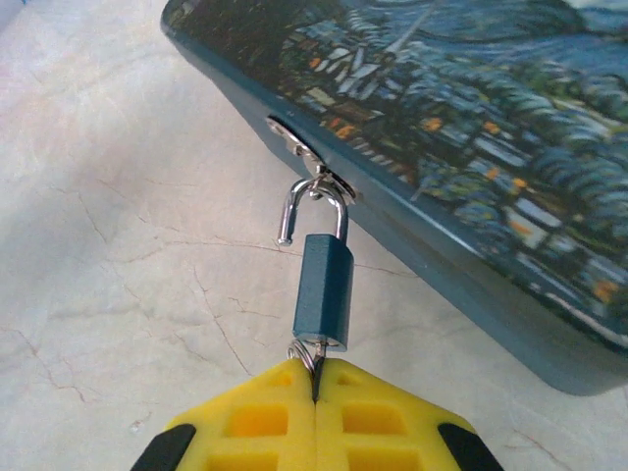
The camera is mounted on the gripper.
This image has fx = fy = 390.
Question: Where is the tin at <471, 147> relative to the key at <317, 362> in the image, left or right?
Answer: right

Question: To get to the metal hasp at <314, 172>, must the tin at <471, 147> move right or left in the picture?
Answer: left

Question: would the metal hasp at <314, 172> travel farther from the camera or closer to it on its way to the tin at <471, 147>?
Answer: closer

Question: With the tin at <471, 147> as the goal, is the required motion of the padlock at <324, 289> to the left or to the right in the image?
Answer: right

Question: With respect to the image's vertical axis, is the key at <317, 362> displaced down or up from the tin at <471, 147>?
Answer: down

